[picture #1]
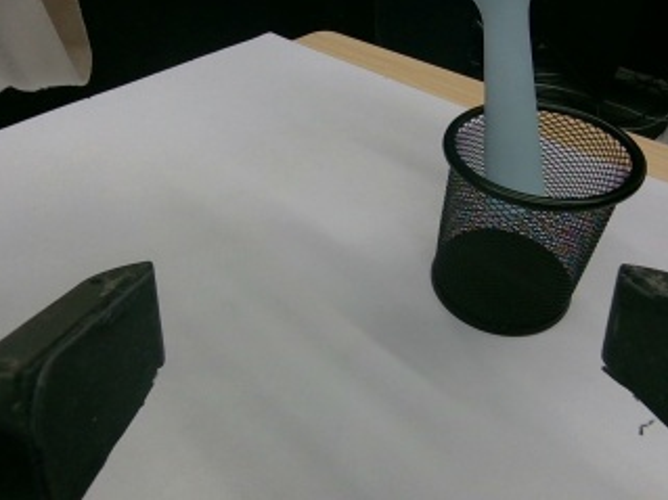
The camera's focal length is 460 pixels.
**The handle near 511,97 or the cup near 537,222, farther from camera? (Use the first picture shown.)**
handle

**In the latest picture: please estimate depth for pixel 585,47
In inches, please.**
58.0

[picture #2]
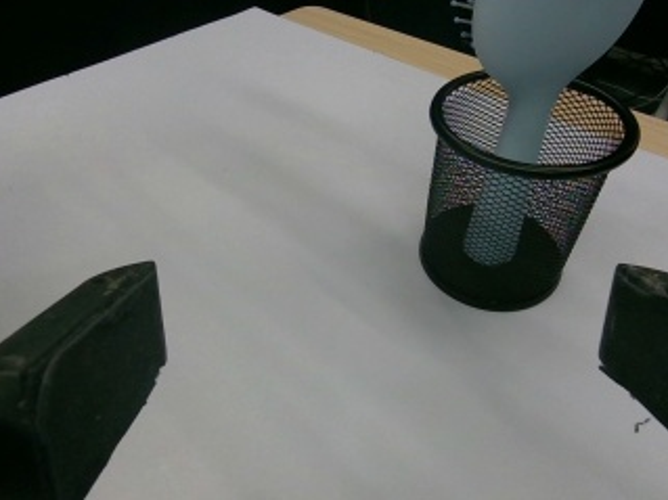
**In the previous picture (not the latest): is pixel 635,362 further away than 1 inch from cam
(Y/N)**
Y

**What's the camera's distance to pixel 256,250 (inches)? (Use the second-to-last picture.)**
12.2

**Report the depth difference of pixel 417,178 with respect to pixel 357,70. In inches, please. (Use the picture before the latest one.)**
-5.5

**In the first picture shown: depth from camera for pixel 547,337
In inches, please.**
9.9

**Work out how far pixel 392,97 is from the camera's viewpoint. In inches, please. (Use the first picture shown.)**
17.8

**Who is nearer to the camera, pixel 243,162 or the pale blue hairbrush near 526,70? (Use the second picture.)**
pale blue hairbrush near 526,70

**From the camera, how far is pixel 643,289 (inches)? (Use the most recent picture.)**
2.8

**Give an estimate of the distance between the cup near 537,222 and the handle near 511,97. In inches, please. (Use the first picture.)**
2.9

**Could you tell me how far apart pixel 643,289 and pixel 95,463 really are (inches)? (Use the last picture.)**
3.5

